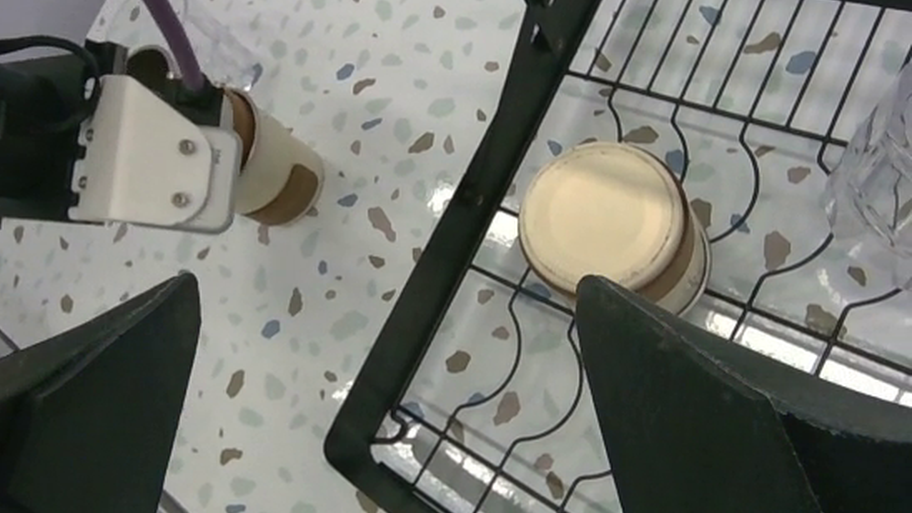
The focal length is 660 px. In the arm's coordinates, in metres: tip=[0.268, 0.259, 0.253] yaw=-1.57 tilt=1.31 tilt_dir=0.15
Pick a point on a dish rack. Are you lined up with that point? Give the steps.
Dish rack: at (724, 27)
Where the gripper would land if it went straight down: (600, 401)
Offset right in the image ~ 0.095 m
Offset up in the image ~ 0.201 m
Image right, in the arm's axes = (cos(yaw), sin(yaw)) = (cos(-1.57), sin(-1.57)) = (0.001, -1.000)
Image up, in the arm's axes = (-sin(yaw), cos(yaw)) = (1.000, 0.001)
Move = offset right * image right + offset up * image up = 0.095 * (0.001, -1.000) + 0.201 * (1.000, 0.001) = (0.201, -0.095) m
New position = tip + move = (0.268, 0.259) + (0.201, -0.095) = (0.469, 0.164) m
Length of the move = sqrt(0.201**2 + (-0.095)**2) = 0.222 m
Lined up (within 0.02 m)? 0.222 >= 0.02, so no
